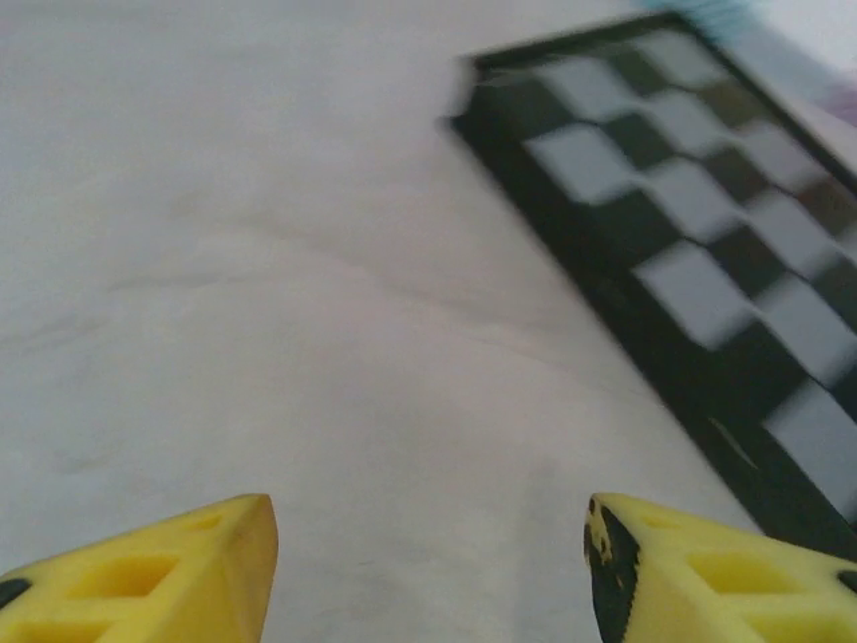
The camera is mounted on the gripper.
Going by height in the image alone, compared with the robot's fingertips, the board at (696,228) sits higher.
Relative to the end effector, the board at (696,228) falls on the right.
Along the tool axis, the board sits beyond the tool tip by 17.5 cm.
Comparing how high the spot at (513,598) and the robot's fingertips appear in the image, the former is lower.
